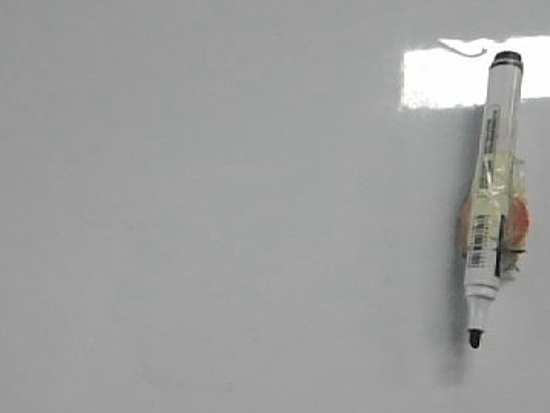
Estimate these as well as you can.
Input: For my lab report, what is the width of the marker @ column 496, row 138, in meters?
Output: 0.016
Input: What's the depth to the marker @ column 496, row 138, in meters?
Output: 0.336
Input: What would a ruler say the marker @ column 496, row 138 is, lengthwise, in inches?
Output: 5.4
